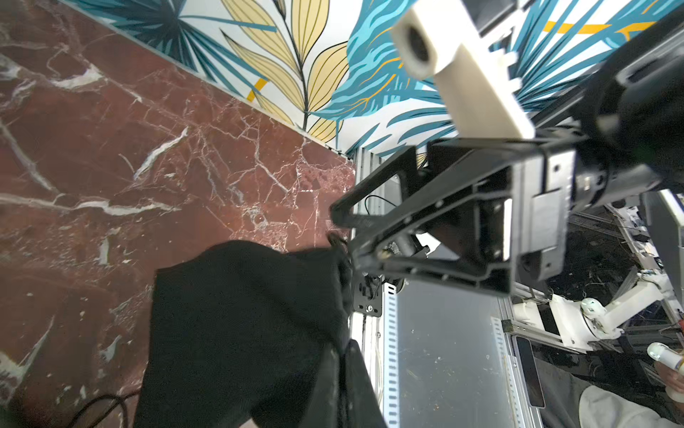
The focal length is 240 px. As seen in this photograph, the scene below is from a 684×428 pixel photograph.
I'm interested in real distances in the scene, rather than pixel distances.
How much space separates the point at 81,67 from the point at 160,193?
23.6 centimetres

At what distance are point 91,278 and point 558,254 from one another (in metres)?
0.455

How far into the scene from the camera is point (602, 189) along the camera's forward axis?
14.1 cm

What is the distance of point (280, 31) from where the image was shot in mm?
466

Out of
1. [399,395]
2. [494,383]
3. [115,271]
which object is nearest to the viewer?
[115,271]

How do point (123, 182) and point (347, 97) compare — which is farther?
point (347, 97)

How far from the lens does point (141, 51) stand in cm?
44.9

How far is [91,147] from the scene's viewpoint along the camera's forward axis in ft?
1.143

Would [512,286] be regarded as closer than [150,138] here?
Yes

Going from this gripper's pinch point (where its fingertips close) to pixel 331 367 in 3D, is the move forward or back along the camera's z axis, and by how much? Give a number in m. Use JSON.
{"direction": "back", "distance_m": 0.019}

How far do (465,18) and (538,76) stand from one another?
53.5 centimetres

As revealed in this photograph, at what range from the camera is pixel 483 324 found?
0.636 meters

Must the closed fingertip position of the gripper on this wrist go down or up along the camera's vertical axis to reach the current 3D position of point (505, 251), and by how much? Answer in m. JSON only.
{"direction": "up", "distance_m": 0.034}

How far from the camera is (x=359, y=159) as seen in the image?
0.658m

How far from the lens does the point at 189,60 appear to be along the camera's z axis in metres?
0.534

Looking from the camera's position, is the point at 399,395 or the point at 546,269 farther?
the point at 399,395

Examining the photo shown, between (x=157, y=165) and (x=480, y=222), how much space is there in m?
0.459

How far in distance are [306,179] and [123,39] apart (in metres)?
0.408

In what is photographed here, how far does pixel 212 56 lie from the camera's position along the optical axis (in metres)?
0.522

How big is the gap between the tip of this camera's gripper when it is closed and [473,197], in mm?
82

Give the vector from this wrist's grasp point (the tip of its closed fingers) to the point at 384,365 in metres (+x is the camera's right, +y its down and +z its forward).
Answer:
(0.081, 0.216, 0.354)

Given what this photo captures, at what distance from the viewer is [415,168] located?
0.599ft

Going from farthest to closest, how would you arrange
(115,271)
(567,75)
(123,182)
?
1. (567,75)
2. (123,182)
3. (115,271)

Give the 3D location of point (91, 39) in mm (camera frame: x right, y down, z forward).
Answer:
(-429, -278, 409)

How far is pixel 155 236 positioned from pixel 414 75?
38.8 cm

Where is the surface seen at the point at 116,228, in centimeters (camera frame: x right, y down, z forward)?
(-30.7, 2.0, 32.7)

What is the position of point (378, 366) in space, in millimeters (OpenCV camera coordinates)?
(69, 264, 442)
